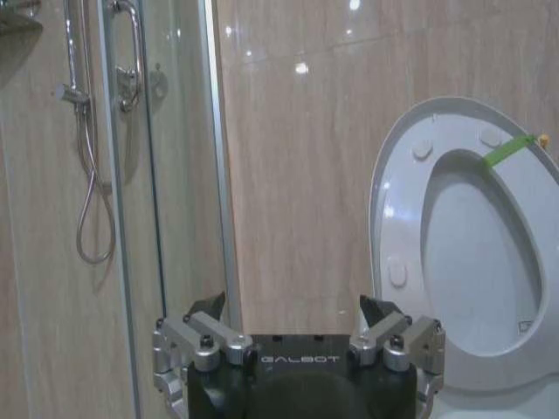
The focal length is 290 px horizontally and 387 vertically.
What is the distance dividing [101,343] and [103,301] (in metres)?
0.116

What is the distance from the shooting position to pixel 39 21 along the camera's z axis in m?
1.017

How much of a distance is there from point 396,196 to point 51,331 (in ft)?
4.070

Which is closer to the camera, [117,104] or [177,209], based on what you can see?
[117,104]

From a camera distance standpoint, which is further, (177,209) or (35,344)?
(35,344)

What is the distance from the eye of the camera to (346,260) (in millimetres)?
889

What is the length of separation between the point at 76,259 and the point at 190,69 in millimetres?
690

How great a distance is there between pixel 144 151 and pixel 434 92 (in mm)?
816

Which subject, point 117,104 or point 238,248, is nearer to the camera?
point 117,104

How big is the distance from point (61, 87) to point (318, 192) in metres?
0.844

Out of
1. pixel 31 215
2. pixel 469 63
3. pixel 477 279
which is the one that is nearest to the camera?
pixel 477 279

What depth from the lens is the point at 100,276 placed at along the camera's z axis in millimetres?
1009

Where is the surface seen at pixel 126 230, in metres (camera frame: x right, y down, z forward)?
(-0.264, 0.022, 0.478)

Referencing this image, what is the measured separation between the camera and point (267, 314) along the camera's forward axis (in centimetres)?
91.9

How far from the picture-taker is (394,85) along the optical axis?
0.874 meters

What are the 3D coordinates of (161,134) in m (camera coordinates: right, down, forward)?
(-0.254, -0.123, 0.593)

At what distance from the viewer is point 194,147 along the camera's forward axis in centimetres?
77.4

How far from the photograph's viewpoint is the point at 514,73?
818 mm

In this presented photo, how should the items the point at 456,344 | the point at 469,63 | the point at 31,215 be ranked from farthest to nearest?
the point at 31,215
the point at 469,63
the point at 456,344

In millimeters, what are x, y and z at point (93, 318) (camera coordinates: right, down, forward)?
(-679, 286, 1016)

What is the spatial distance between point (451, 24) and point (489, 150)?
0.432 meters

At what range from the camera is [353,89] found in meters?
0.893

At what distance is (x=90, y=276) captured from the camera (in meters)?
1.016
